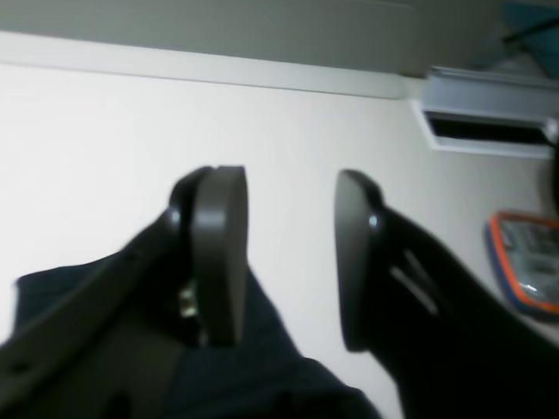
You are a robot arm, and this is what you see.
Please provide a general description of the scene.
Two dark gripper fingers extend over a white surface on which a dark navy or black fabric is lying. A grey area runs along the top beyond the edge of the surface. At the right are a pale structure with a dark opening and a partly visible object with an orange-red and blue border.

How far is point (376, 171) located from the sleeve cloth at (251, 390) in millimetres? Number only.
267

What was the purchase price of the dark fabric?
The photo cannot show its price.

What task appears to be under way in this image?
The gripper appears to be positioned to grasp or handle a dark piece of fabric on a white surface.

